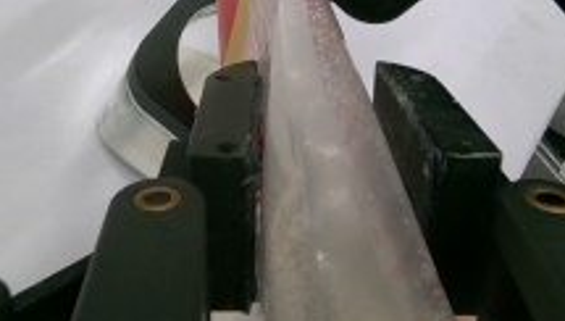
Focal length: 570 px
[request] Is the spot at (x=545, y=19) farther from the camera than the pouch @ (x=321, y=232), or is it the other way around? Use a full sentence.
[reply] Looking at the spot at (x=545, y=19) and the pouch @ (x=321, y=232), the one further back is the spot at (x=545, y=19).
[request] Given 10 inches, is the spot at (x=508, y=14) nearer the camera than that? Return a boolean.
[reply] False
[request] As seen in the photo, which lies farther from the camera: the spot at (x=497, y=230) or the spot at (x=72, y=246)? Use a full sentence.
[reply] Between the spot at (x=497, y=230) and the spot at (x=72, y=246), the greater distance from the camera belongs to the spot at (x=72, y=246).
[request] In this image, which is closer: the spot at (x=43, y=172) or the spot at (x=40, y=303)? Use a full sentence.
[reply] Checking the spot at (x=43, y=172) against the spot at (x=40, y=303), the one with less depth is the spot at (x=40, y=303).
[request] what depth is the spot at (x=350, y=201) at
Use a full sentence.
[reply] From where the picture was taken, the spot at (x=350, y=201) is about 3.0 inches away.
